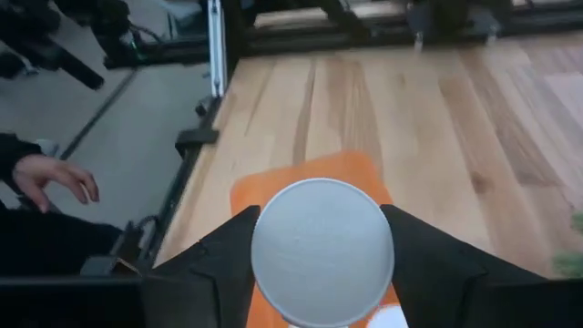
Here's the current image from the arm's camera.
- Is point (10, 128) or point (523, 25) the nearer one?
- Point (523, 25)
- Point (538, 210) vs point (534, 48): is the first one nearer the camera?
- Yes
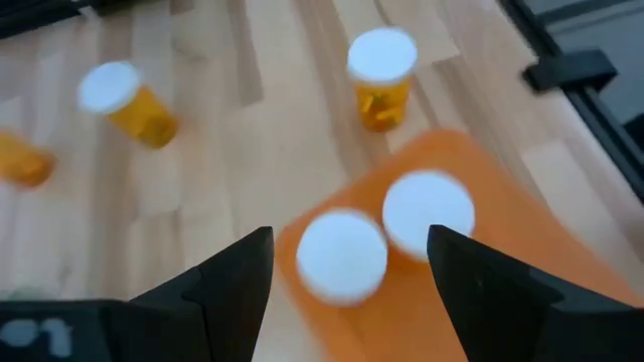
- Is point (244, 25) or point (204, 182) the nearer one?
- Point (204, 182)
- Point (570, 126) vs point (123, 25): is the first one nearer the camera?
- Yes
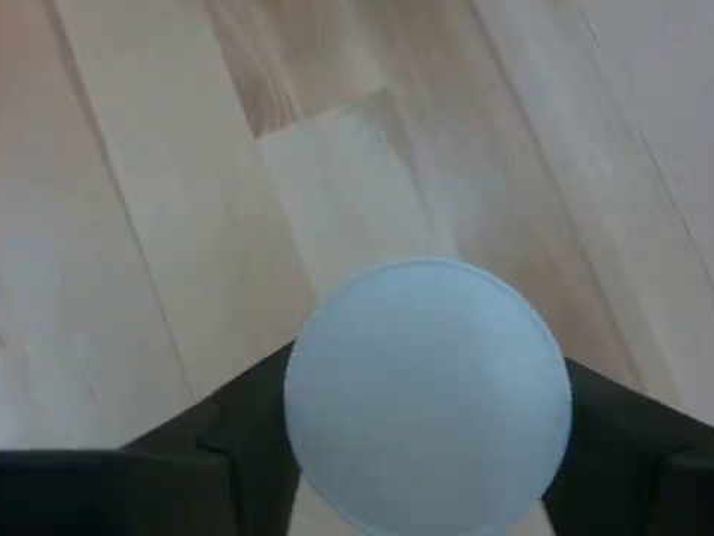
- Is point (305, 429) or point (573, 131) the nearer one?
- Point (305, 429)
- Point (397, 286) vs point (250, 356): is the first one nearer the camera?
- Yes
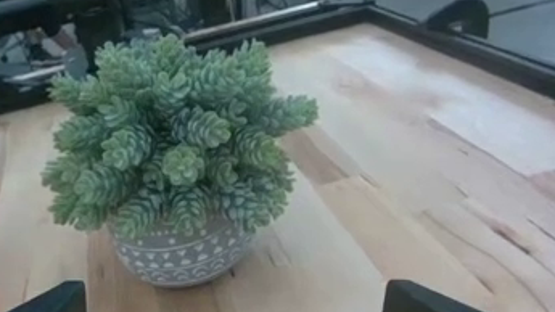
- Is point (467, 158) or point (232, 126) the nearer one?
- Point (232, 126)
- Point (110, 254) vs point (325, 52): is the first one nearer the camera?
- Yes
